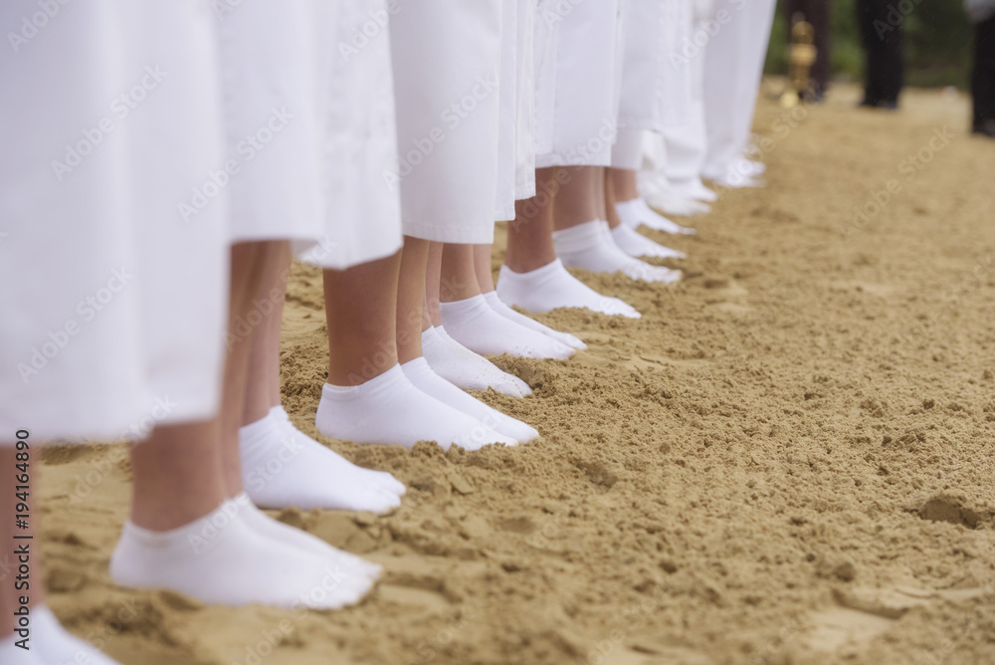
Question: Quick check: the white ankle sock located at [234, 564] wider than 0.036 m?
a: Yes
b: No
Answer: a

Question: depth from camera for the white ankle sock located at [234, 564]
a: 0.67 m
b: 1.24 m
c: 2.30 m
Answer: b

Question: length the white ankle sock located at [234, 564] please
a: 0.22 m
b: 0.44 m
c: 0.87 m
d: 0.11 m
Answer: a

